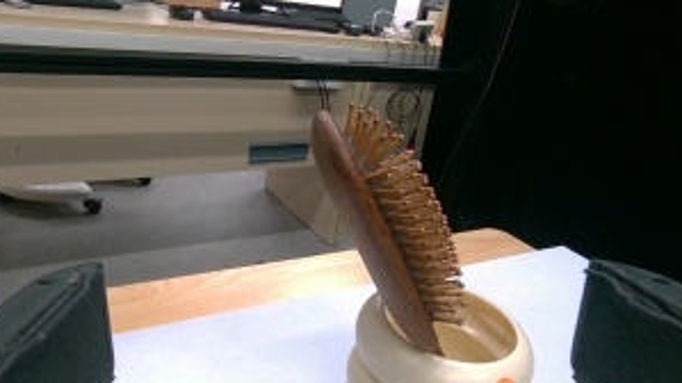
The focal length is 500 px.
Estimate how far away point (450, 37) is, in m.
1.34
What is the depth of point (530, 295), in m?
0.52
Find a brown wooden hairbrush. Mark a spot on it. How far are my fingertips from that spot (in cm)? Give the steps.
Where the fingertips would meet: pixel (333, 278), depth ~ 11.2 cm
Brown wooden hairbrush: pixel (377, 181), depth ~ 20.5 cm
Forward = object depth - fingertip depth = 20.5 - 11.2 = 9.3 cm
Right of the fingertips ~ 2.7 cm
Down from the fingertips ~ -3.5 cm
Straight-line distance = sqrt(forward**2 + right**2 + down**2) = sqrt(9.3**2 + 2.7**2 + (-3.5)**2) = 10.3 cm
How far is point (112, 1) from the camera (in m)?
1.41
